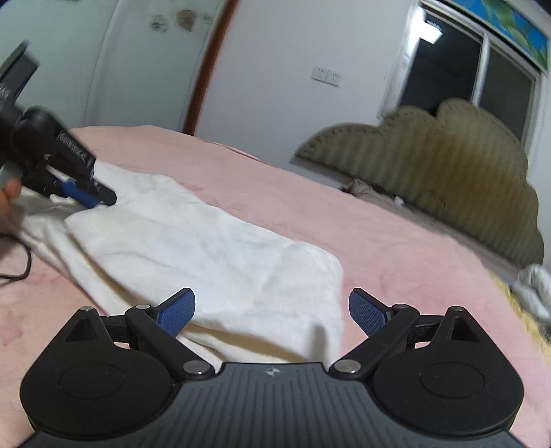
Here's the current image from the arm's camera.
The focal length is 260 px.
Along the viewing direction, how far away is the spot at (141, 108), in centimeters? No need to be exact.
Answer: roughly 112 centimeters
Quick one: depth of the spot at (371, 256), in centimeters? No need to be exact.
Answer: roughly 45 centimeters
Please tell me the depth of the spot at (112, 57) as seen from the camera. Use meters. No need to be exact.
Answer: roughly 0.76 meters
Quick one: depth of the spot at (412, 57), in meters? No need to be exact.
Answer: roughly 1.15 meters
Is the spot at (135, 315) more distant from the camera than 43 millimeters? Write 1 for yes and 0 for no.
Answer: 1
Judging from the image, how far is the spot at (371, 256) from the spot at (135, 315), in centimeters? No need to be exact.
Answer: roughly 44 centimeters
